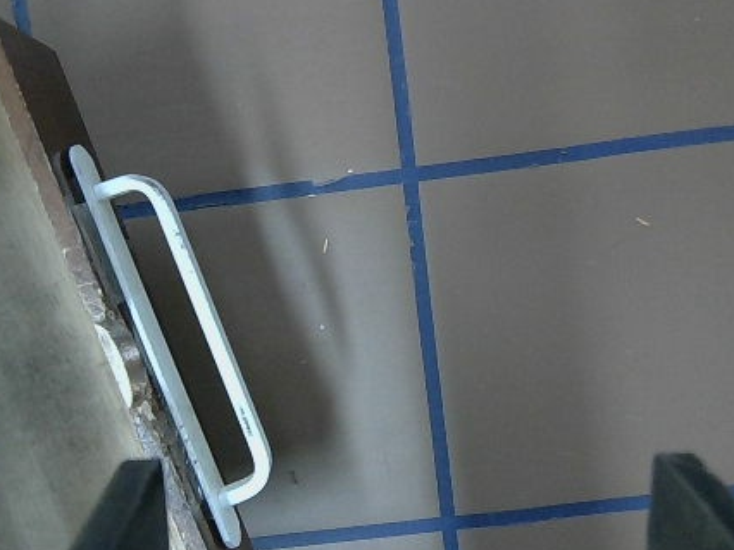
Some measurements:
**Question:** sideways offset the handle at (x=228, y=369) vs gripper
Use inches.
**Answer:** Left: 2.9 inches

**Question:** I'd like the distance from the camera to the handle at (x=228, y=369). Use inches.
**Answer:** Approx. 15.0 inches

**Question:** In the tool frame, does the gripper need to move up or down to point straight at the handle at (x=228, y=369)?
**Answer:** Down

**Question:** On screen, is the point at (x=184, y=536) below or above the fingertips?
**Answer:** Below

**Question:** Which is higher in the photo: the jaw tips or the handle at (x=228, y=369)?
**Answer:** The handle at (x=228, y=369)

